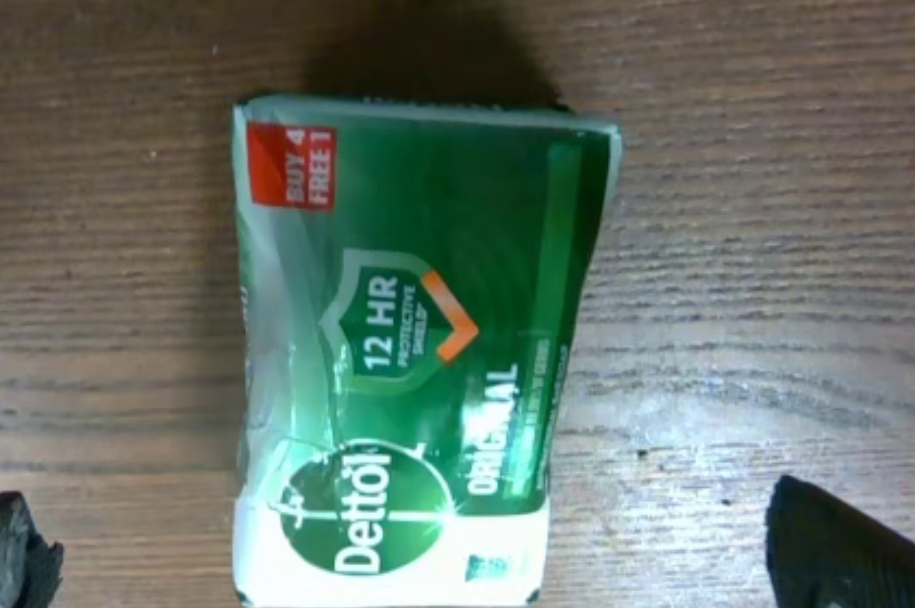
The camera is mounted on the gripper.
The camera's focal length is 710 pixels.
Q1. the move, not forward, that aims the claw at the green soap pack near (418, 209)? Answer in mm.
A1. right: 7, then up: 38

Q2. By how much should the gripper move forward to bring its tips level with the green soap pack? Answer in mm. Number only.
A2. 21

